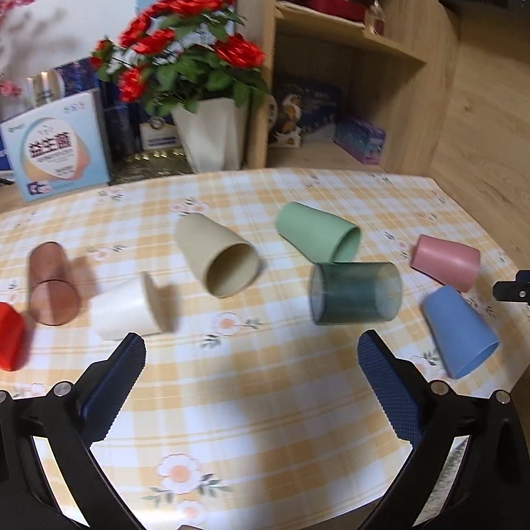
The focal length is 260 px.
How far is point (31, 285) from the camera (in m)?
0.214
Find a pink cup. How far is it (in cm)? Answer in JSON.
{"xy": [453, 263], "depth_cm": 29.3}
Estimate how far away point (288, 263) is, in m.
0.348
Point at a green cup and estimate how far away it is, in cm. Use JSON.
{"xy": [326, 238], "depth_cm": 30.0}
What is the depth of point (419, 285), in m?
0.328
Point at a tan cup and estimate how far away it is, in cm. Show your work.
Location: (229, 261)
Edge pixels: (186, 215), (244, 287)
Size in the image = √((244 - 186)² + (287 - 215)²) = 92 px
Physical size ≈ 11.7 cm
Depth = focal length × physical size / size in the image = 260 × 11.7 / 92 = 33.1 cm
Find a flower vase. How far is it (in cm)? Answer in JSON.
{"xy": [212, 134], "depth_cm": 48.2}
